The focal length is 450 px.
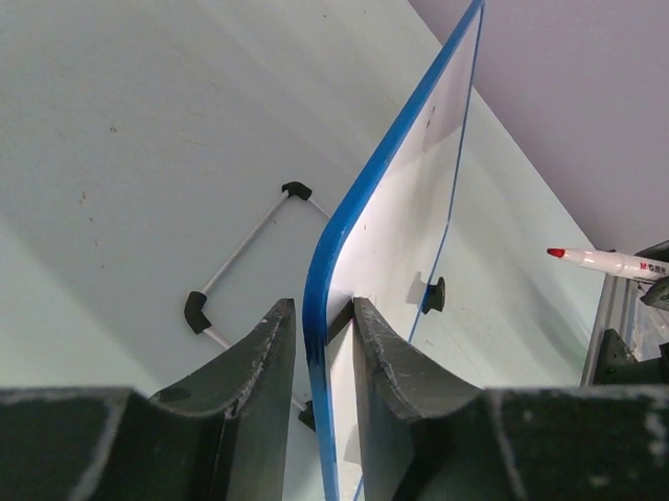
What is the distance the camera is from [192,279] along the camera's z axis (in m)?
0.29

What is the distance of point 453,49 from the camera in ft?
0.79

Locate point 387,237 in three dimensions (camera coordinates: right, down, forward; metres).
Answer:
(0.022, -0.005, 0.189)

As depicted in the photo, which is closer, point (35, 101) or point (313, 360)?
point (313, 360)

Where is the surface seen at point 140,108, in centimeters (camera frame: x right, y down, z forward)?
(-14.0, -10.3, 32.2)

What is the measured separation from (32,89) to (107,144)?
0.05 m

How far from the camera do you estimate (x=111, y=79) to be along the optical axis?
1.042ft

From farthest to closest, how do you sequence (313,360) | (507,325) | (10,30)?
(507,325), (10,30), (313,360)

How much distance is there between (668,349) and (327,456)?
0.48 metres

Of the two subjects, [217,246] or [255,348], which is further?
[217,246]

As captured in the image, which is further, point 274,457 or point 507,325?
point 507,325

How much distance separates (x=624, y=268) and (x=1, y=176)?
31.8 cm

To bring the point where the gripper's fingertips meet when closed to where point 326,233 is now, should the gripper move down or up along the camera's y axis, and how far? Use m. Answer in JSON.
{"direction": "up", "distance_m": 0.024}

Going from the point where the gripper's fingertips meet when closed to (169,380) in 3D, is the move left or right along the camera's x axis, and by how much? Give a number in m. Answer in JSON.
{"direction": "left", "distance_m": 0.089}

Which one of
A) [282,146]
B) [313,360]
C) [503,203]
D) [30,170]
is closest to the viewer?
[313,360]

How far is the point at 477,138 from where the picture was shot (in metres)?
0.64

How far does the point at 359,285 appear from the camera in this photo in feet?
0.52

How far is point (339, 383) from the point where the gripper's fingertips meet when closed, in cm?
3.1

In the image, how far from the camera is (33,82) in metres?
0.28

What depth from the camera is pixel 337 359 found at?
148 millimetres

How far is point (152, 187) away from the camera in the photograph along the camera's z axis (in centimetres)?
29.9

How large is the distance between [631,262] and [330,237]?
0.14m

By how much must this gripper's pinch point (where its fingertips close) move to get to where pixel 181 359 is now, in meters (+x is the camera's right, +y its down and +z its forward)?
(-0.086, 0.045, 0.112)

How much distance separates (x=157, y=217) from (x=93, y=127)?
74mm

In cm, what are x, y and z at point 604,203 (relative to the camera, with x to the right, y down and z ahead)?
(44.1, -7.7, 73.6)

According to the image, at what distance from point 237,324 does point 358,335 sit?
18.6cm

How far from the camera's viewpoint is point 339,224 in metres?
0.13
